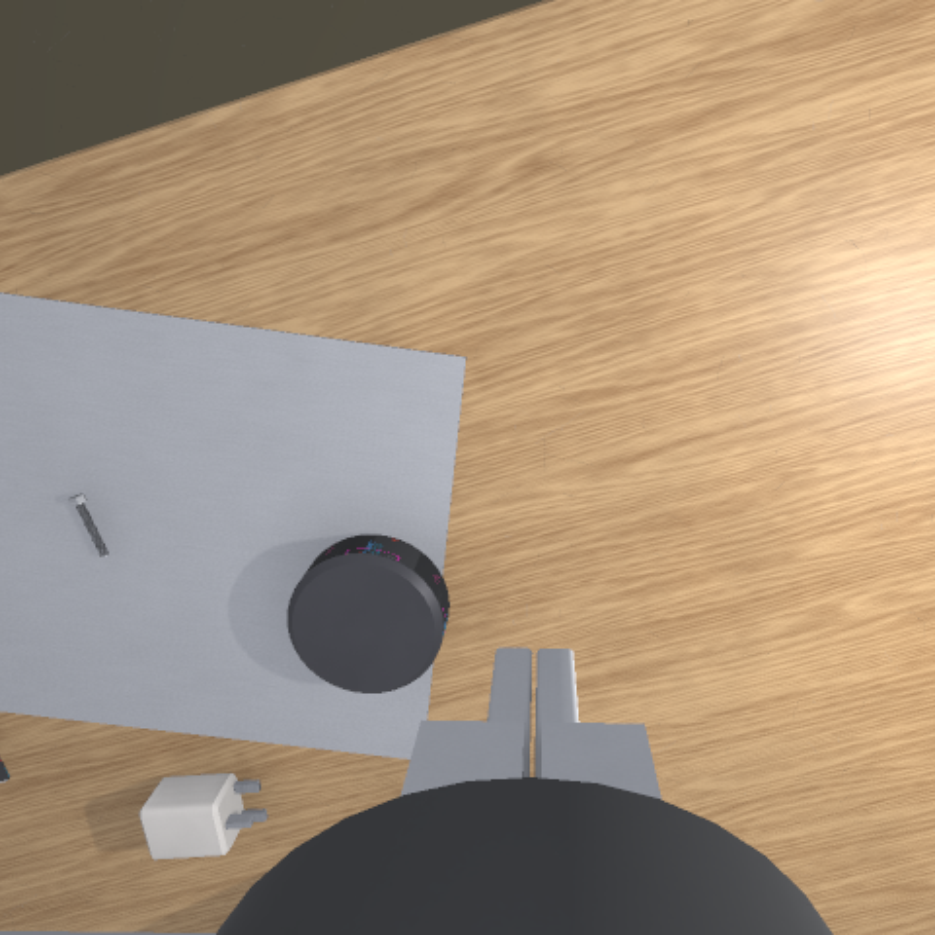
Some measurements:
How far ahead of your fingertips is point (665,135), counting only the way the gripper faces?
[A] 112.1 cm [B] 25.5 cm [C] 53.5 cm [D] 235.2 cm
[B]
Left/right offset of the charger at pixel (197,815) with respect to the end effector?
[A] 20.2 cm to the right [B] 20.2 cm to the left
[B]
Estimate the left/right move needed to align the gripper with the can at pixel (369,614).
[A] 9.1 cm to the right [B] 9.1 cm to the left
[B]
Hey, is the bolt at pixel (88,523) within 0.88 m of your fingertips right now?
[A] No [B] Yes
[B]
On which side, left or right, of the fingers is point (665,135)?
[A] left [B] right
[B]
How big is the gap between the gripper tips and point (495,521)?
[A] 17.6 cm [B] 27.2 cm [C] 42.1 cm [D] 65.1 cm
[B]
